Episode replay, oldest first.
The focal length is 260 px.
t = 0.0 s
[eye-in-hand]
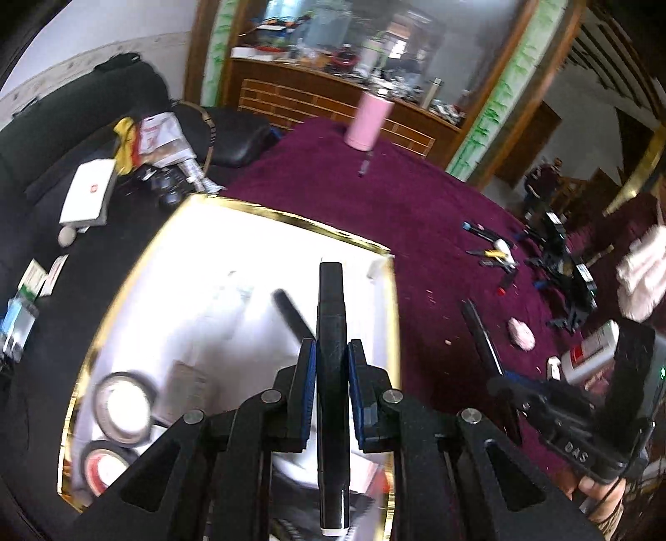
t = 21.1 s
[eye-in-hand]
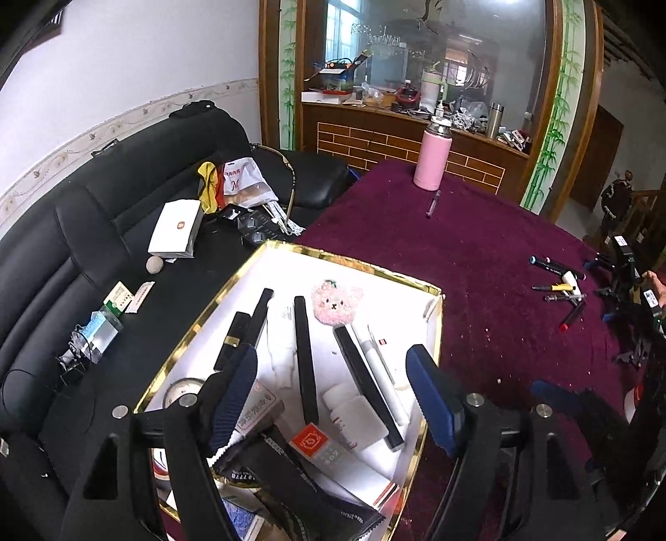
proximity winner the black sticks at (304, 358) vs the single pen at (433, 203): The black sticks.
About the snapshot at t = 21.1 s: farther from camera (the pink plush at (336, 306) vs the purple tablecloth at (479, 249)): The purple tablecloth.
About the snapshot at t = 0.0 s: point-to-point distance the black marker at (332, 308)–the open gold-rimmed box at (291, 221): 0.158 m.
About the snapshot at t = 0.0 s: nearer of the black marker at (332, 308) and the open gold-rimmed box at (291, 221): The black marker.
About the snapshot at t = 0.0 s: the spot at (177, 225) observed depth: 0.213 m.
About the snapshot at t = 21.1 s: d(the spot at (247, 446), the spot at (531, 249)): 0.610 m.
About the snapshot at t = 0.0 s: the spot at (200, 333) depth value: 0.186 m.
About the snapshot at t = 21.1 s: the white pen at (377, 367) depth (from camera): 0.245 m.
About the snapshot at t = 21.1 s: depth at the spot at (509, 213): 0.539 m.
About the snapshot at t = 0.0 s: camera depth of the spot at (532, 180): 2.270 m.
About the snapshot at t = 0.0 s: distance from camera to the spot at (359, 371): 0.093 m.
